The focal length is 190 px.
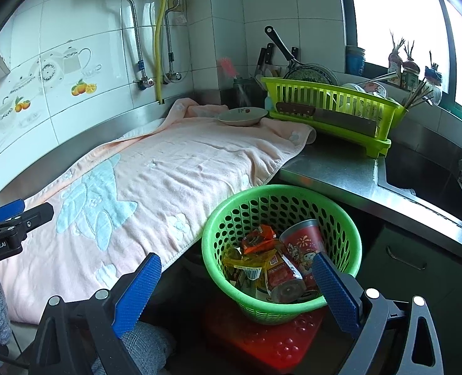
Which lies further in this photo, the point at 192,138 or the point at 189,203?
the point at 192,138

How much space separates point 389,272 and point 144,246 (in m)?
0.528

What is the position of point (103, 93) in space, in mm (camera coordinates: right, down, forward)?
(-460, -348, 522)

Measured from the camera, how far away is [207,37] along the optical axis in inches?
25.01

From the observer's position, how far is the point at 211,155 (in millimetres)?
462

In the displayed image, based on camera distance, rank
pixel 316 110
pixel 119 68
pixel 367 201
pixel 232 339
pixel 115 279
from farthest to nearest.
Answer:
pixel 119 68 > pixel 316 110 > pixel 232 339 > pixel 367 201 > pixel 115 279

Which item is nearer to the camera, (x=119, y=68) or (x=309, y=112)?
(x=309, y=112)

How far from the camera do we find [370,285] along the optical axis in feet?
1.181

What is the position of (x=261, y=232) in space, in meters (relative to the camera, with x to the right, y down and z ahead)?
(0.059, 0.087, 0.360)

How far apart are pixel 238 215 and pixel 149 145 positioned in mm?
380

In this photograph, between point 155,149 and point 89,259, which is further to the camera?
point 155,149

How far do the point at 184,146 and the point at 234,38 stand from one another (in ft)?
2.027

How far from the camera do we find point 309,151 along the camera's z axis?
0.470 metres

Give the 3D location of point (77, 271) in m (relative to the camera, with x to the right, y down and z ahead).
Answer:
(-0.237, 0.122, 0.202)

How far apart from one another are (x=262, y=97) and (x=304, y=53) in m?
0.291

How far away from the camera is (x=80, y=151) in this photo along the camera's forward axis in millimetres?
507

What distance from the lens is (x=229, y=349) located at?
0.377 meters

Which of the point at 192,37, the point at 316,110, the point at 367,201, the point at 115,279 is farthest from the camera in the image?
the point at 192,37

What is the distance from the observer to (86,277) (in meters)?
0.196

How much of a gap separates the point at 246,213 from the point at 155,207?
0.188 m

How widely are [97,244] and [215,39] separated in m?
0.819

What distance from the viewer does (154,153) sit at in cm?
51.0

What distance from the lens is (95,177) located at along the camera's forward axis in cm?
44.4
